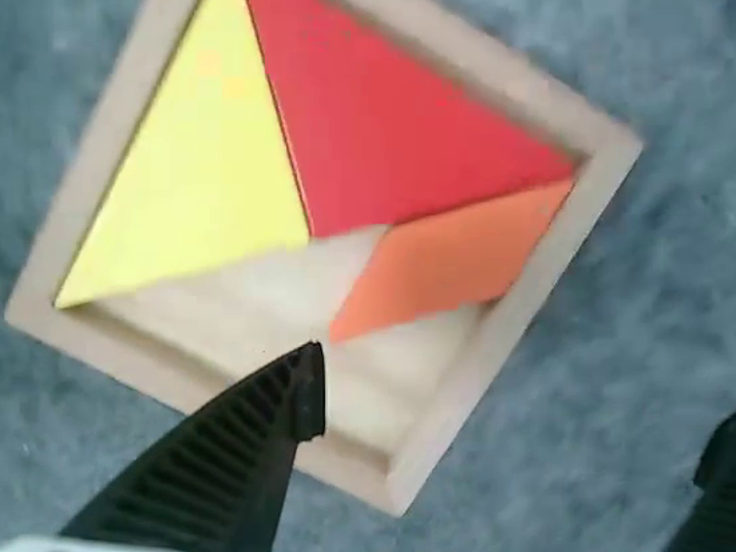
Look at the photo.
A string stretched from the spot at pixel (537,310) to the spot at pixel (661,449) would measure 6.2 cm.
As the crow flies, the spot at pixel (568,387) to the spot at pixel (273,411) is 10.6 cm.
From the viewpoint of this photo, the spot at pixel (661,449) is 18.5 cm away.
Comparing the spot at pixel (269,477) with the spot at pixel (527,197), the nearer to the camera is the spot at pixel (269,477).
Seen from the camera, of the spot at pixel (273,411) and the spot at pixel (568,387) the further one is the spot at pixel (568,387).
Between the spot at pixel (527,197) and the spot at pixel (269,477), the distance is 10.0 cm.
